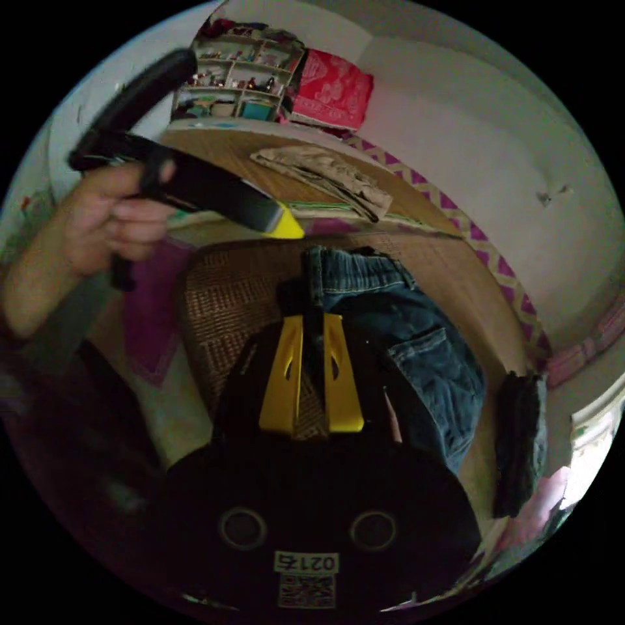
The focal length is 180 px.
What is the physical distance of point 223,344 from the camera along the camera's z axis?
192 mm

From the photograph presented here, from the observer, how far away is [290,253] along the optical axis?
0.295m

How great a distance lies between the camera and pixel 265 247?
0.283 m

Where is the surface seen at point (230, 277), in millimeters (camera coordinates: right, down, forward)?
(-116, -54, 234)

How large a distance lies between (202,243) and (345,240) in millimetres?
281

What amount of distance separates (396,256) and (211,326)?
17.85 inches

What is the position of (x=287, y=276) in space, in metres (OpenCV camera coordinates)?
(-0.042, -0.060, 0.270)

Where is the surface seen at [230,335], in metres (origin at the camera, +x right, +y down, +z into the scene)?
(-0.097, 0.022, 0.199)

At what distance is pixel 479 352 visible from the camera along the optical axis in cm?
41.3

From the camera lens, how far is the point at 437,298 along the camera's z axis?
43.7 cm

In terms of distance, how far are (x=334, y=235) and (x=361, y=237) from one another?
0.083 m

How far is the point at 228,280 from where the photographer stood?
0.230 meters

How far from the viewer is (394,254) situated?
1.477 feet

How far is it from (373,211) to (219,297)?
47.8 cm

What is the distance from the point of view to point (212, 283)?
22.0 cm

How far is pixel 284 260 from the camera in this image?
285 millimetres
